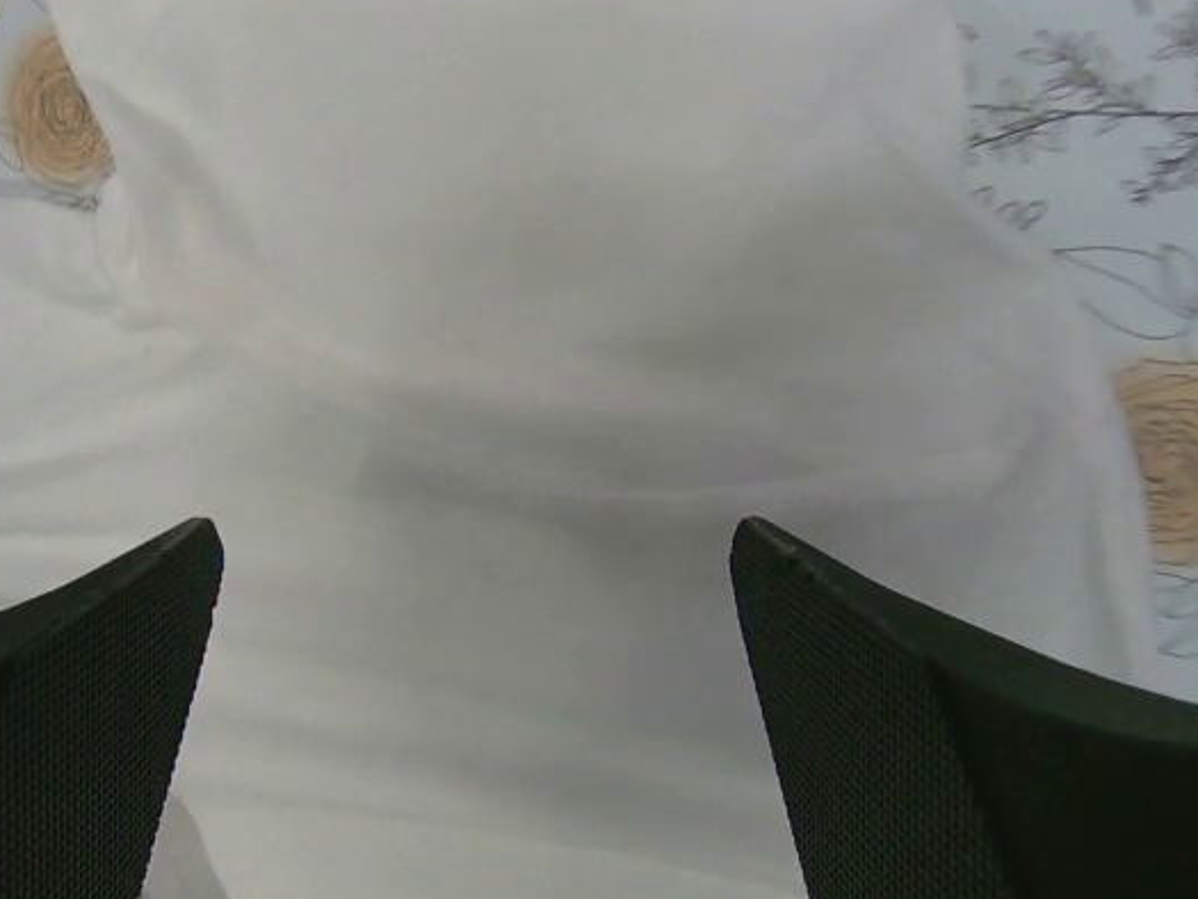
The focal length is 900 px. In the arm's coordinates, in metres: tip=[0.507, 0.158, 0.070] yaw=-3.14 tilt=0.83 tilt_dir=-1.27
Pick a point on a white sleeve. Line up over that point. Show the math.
White sleeve: pixel (528, 322)
Where the gripper would land: (554, 486)
Offset right in the image ≈ -0.006 m
Offset up in the image ≈ 0.037 m
Image right, in the arm's axes = (cos(yaw), sin(yaw)) = (cos(-3.14), sin(-3.14)) = (-1.000, -0.002)
Image up, in the arm's axes = (-sin(yaw), cos(yaw)) = (0.002, -1.000)
Move = offset right × image right + offset up × image up = -0.006 × (-1.000, -0.002) + 0.037 × (0.002, -1.000) = (0.006, -0.037) m
New position = tip + move = (0.507, 0.158) + (0.006, -0.037) = (0.513, 0.121) m
Distance to move = √(0.006² + (-0.037)²) = 0.037 m
Lined up before the move (within 0.02 m)? 0.037 ≥ 0.02, so no
